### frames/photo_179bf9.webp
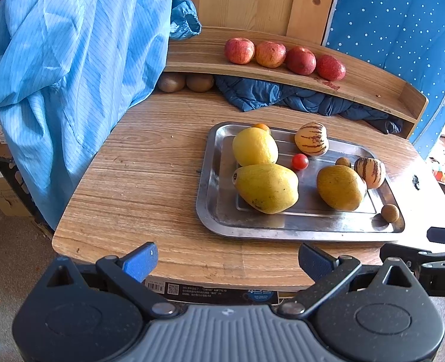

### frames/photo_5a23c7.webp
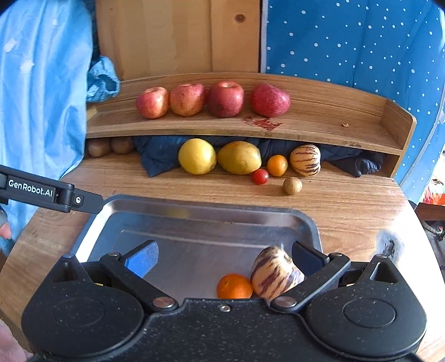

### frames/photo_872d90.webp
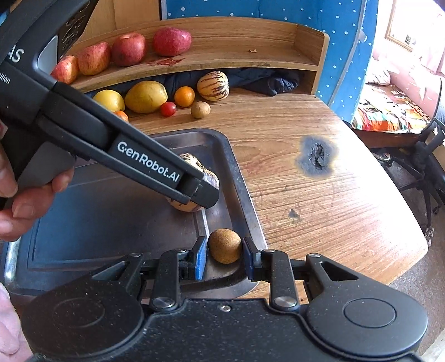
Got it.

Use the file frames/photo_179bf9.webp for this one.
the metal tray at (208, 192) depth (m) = 0.246
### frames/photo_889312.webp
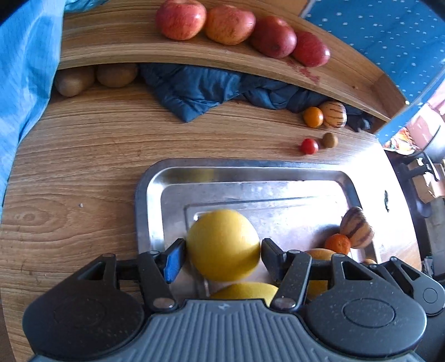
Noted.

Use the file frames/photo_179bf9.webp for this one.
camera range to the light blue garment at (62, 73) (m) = 0.195
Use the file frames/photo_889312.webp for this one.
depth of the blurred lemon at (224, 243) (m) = 0.125
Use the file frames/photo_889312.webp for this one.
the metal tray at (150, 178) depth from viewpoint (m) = 0.174
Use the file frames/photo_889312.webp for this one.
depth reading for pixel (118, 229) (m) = 0.161
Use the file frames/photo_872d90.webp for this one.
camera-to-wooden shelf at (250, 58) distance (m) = 0.298
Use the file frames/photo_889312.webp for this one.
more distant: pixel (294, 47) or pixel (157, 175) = pixel (294, 47)
